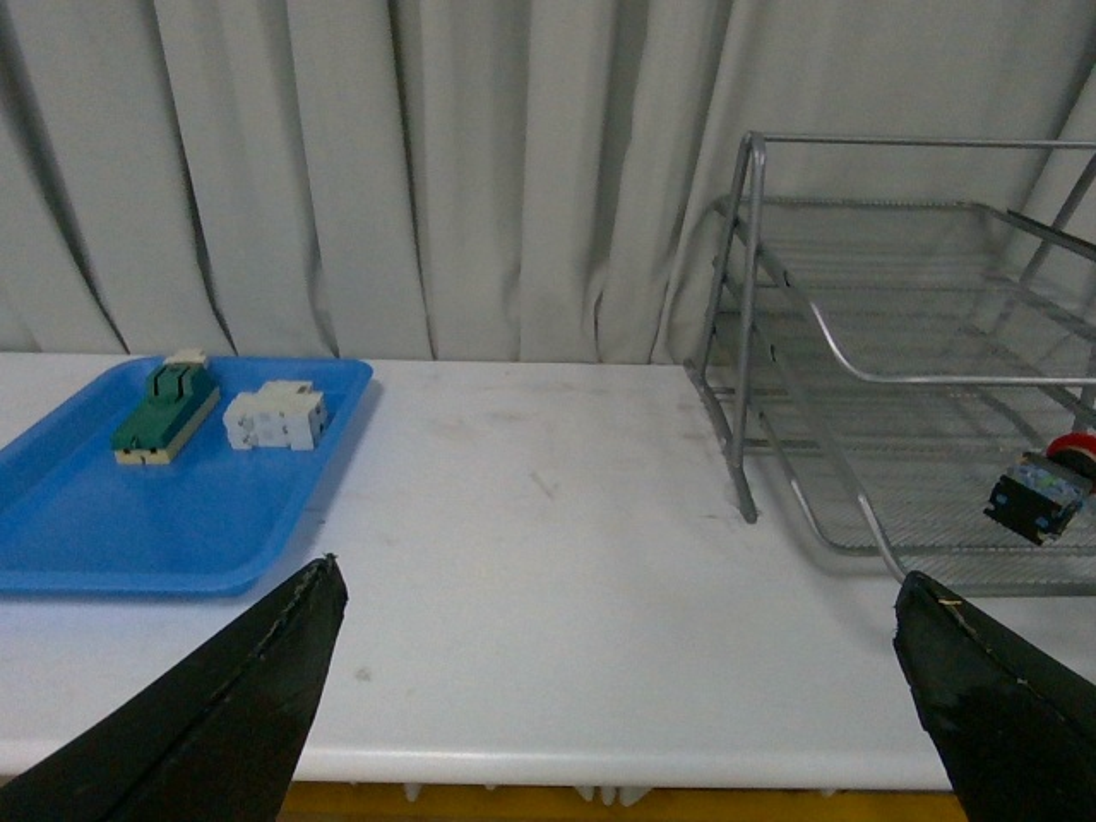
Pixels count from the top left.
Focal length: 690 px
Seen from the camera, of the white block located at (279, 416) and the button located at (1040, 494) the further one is the white block.
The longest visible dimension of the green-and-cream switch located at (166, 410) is 11.8 centimeters.
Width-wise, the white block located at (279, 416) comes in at 8.4 centimeters.
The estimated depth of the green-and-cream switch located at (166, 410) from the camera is 59.1 centimeters.
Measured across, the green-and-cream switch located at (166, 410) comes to 5.4 centimeters.
